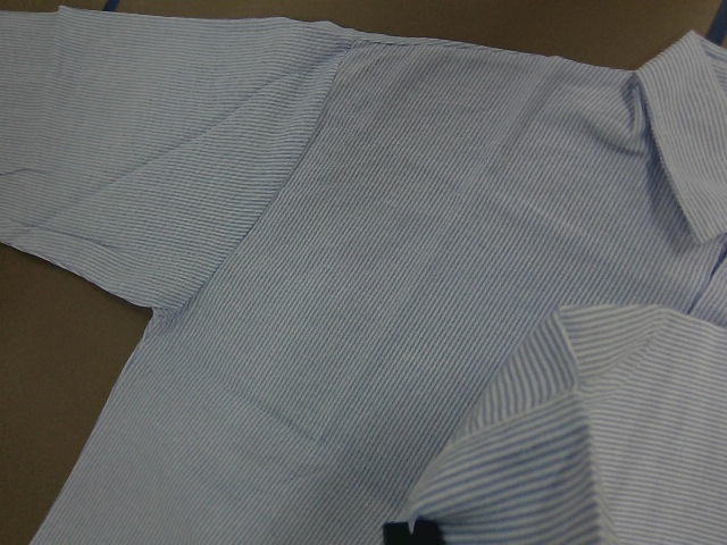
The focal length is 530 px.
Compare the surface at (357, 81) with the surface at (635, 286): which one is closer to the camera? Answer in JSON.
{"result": "surface at (635, 286)"}
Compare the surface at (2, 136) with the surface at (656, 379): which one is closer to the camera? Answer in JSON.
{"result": "surface at (656, 379)"}
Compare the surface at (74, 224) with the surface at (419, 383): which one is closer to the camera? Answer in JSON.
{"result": "surface at (419, 383)"}
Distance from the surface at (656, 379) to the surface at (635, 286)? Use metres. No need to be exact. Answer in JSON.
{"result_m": 0.05}
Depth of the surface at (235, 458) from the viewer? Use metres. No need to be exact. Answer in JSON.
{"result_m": 0.31}
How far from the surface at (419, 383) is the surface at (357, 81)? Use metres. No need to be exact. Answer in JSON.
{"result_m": 0.20}
